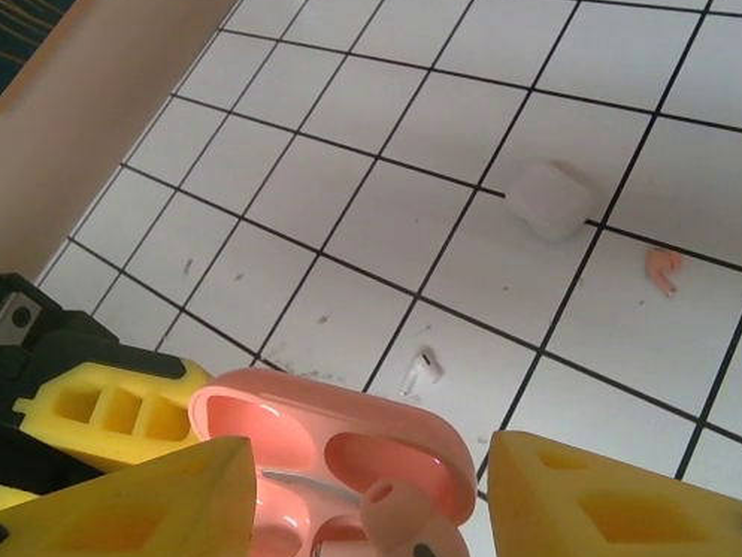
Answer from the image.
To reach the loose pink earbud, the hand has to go right.
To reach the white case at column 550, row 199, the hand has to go right.
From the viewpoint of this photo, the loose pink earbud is 38.2 cm away.
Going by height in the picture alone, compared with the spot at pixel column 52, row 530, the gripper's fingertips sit higher.
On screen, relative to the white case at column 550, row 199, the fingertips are lower.
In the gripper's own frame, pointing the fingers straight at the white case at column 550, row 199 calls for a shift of 13.5 cm to the right and 8.6 cm down.
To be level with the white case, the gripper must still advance 32.6 cm.
